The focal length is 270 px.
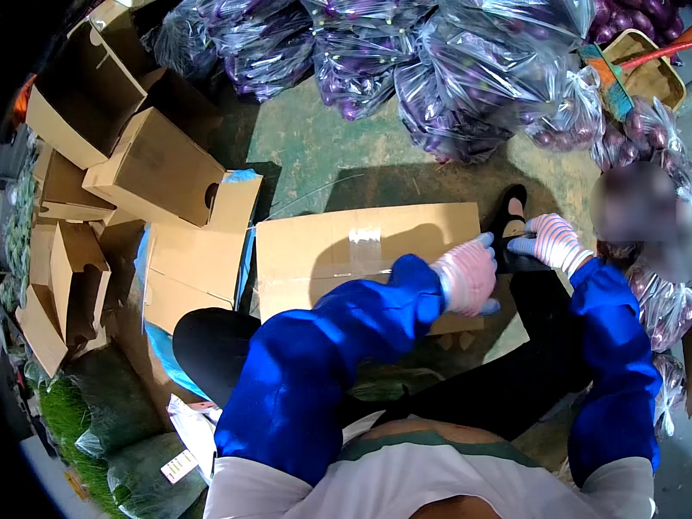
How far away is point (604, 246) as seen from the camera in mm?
531

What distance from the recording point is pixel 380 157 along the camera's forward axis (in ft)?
2.29

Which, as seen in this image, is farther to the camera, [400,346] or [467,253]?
[467,253]

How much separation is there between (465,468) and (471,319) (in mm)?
220

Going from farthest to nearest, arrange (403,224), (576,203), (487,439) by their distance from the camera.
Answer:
(576,203), (403,224), (487,439)

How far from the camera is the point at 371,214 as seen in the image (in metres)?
0.38

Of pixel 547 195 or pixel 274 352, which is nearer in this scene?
pixel 274 352

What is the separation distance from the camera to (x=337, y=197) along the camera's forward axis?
722 millimetres

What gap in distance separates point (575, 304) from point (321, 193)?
0.65 metres

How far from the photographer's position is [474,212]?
0.35m

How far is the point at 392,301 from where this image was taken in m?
0.26

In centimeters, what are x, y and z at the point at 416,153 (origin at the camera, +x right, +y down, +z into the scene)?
(19.1, -29.8, 67.9)

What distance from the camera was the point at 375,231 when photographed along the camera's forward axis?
14.97 inches

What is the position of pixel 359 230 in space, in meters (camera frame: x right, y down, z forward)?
(0.020, -0.042, 0.383)

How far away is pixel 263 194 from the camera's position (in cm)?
75.4

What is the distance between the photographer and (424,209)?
1.200 feet

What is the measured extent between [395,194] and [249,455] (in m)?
0.66

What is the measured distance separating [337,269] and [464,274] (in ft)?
0.58

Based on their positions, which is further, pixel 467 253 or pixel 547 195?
pixel 547 195

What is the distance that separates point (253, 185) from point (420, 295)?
568mm

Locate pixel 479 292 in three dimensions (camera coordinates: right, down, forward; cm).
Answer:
(17.3, 4.3, 31.3)

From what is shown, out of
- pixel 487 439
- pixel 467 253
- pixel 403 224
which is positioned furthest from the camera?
pixel 403 224

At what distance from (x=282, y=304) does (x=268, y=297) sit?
0.02 metres
